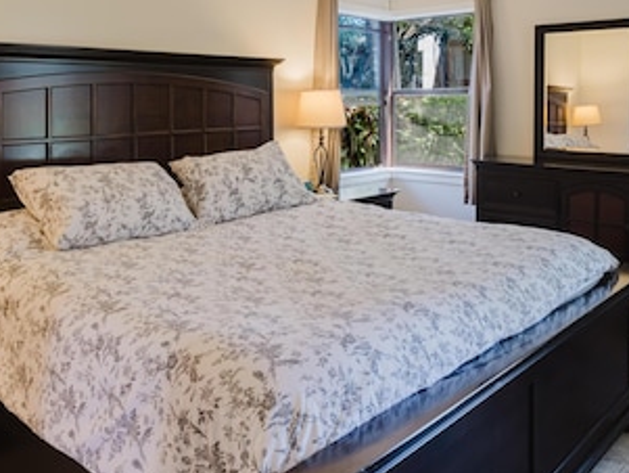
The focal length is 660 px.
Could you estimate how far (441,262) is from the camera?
2.48 meters

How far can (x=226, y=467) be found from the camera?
5.00 feet

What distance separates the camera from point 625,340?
9.51 feet

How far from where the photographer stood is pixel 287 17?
460cm

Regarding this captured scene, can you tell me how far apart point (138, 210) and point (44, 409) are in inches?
45.8

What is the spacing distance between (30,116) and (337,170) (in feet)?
7.38

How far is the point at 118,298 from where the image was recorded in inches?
83.1

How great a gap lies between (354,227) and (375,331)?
1.49 meters

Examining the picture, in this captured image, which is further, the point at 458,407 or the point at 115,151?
the point at 115,151

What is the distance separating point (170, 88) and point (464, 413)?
106 inches

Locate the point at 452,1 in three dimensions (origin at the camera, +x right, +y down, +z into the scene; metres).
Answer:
(1.11, -1.89, 5.09)

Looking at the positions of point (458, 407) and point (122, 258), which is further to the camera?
point (122, 258)

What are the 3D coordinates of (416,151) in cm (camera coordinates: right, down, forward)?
(89, -74, 562)

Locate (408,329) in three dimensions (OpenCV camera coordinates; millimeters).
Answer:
(261, 250, 1851)

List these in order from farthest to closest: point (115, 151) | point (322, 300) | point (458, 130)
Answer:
point (458, 130)
point (115, 151)
point (322, 300)

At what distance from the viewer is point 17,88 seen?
3195 millimetres

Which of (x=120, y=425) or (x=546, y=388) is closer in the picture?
(x=120, y=425)

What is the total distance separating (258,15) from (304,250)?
2.27m

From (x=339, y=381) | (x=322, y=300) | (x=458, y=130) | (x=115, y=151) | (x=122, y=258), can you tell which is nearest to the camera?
(x=339, y=381)

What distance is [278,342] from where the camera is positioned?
1695mm

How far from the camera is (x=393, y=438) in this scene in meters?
1.57

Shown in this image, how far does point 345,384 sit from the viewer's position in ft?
5.30

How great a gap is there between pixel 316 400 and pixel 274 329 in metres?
0.30
